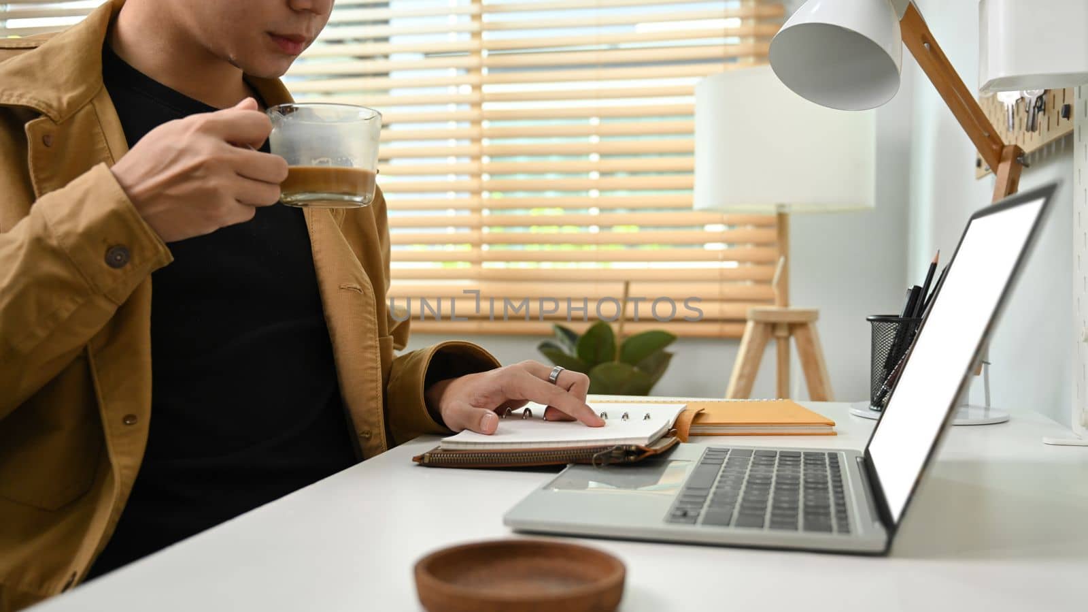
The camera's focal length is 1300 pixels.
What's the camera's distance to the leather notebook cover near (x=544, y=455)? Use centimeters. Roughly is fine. Roughly 91 cm
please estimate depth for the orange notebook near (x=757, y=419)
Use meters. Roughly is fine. Roughly 1.09 m
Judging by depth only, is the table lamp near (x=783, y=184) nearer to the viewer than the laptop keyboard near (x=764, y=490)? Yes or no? No
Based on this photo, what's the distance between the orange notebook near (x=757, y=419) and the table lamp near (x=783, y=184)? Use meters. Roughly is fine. Roughly 0.83 m
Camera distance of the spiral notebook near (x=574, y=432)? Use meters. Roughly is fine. Roughly 0.95 m
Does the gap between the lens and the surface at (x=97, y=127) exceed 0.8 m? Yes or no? Yes
